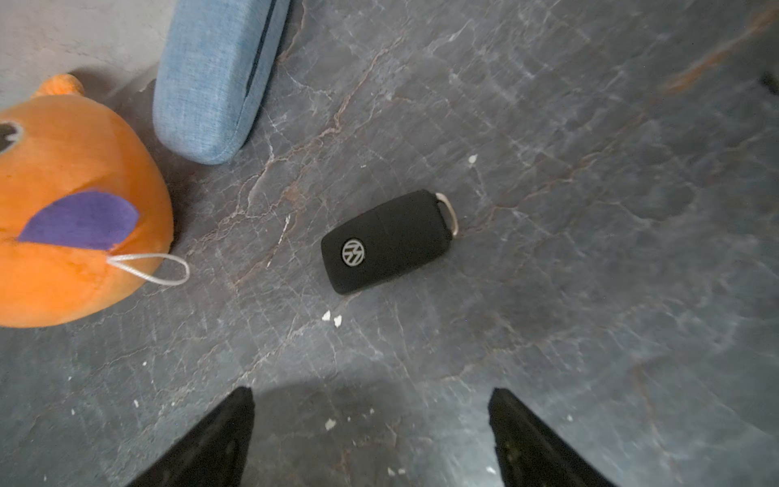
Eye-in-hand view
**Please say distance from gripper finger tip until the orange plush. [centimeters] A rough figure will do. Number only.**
15

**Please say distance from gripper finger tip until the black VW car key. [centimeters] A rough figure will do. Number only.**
6

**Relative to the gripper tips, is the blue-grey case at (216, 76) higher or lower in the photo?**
higher

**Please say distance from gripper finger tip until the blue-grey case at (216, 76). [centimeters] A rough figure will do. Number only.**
17

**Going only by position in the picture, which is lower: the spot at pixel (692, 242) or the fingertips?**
the fingertips

